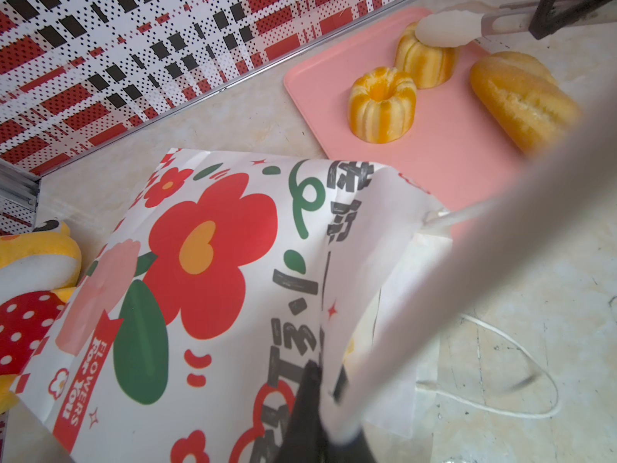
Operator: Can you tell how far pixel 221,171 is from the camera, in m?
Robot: 0.186 meters
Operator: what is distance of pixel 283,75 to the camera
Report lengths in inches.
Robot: 17.3 inches
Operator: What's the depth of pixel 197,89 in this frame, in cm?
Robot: 49.9 centimeters
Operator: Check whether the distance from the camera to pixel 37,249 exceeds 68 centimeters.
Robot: No
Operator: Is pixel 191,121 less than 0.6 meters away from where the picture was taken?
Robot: Yes
